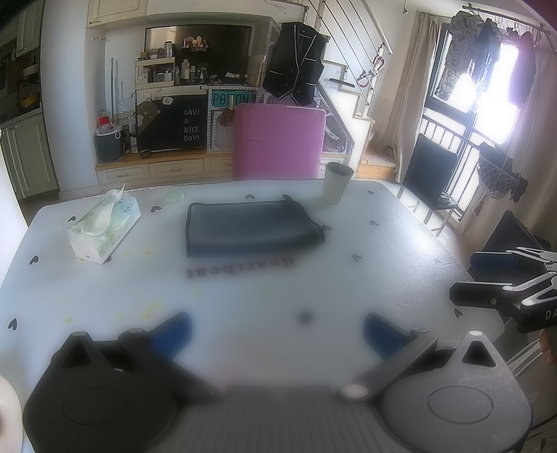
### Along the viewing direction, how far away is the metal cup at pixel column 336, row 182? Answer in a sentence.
I'd say 0.68 meters.

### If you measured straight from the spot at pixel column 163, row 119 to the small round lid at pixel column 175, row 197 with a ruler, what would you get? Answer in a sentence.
I'd say 1.63 meters.

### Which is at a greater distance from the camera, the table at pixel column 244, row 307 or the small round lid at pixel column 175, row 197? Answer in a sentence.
The small round lid is deeper.

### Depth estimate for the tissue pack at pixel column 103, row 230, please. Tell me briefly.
Roughly 0.44 meters from the viewpoint.

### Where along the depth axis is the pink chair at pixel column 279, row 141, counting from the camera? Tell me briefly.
Somewhere near 1.93 meters.

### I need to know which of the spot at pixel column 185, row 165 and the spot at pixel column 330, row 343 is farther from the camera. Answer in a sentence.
The spot at pixel column 185, row 165 is the farther one.

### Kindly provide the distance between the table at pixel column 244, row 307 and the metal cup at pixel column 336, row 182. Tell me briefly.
Estimated: 0.44 meters.

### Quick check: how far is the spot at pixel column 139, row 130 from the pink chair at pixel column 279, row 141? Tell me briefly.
Best guess: 1.19 meters.

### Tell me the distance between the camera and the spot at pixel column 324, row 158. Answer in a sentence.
The spot at pixel column 324, row 158 sits about 2.46 meters away.

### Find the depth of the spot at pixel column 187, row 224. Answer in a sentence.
I'd say 0.54 meters.

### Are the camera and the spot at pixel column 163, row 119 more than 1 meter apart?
yes

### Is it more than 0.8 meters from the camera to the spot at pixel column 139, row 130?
yes

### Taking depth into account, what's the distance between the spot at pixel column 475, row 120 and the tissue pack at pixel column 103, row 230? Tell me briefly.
~3.09 meters

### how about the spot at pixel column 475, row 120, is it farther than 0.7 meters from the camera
yes

